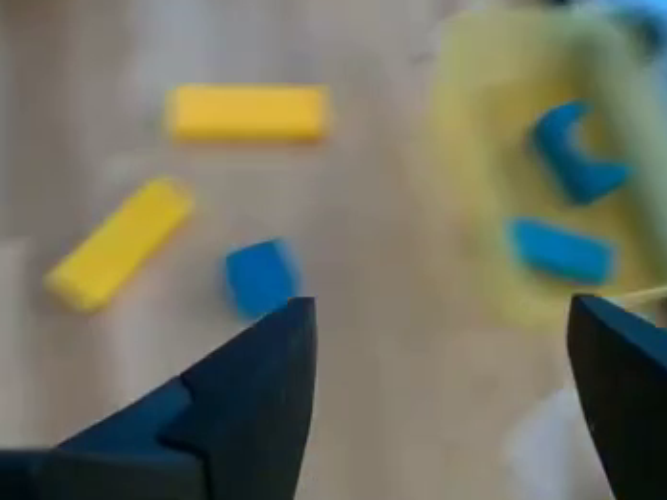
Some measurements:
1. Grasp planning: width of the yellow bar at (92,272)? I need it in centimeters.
2.8
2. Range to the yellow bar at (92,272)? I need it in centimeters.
31.4
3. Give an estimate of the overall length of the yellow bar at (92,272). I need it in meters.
0.080
